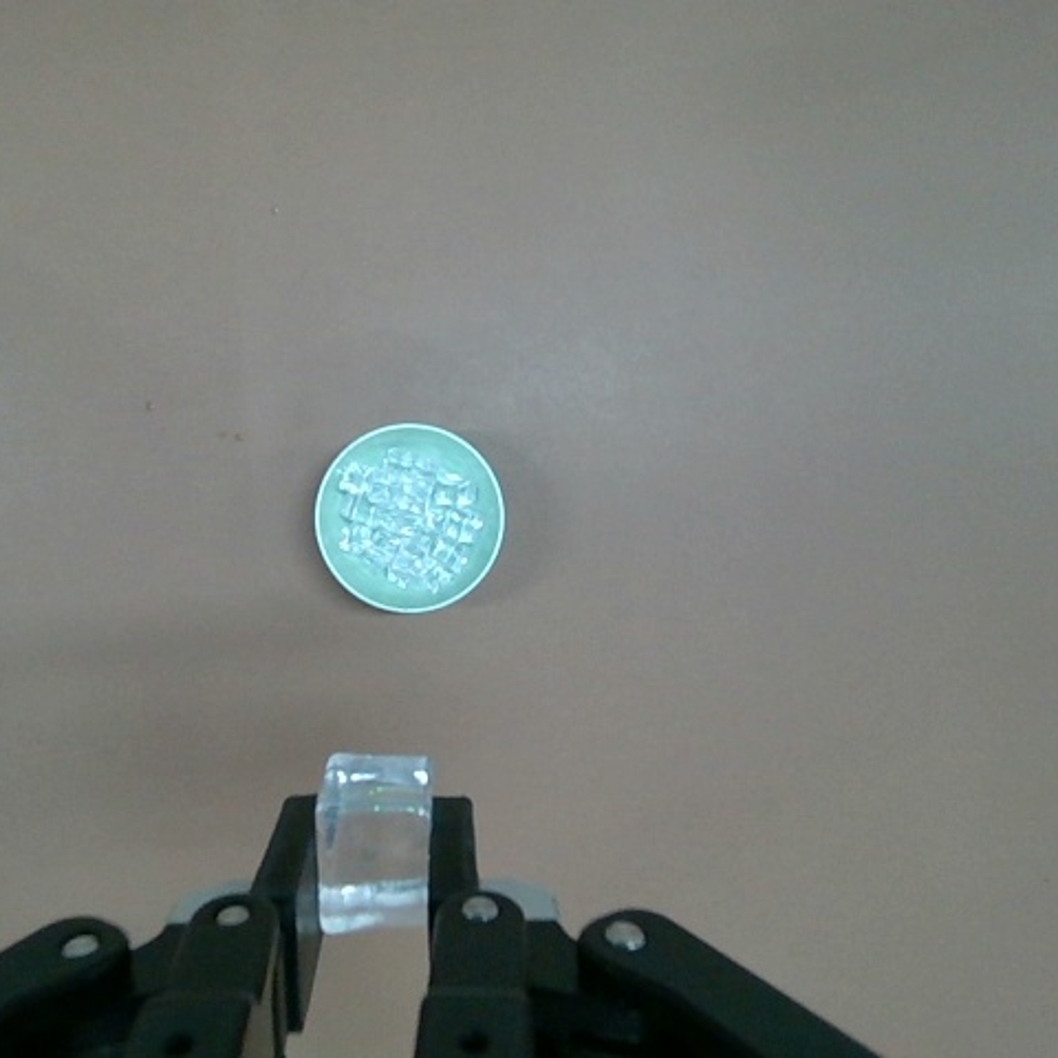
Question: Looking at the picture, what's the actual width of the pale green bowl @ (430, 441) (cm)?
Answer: 13.5cm

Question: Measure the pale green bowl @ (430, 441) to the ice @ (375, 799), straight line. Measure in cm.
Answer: 49.0cm

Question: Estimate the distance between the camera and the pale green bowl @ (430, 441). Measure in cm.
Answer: 62.3cm

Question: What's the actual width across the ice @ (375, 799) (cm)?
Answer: 1.9cm

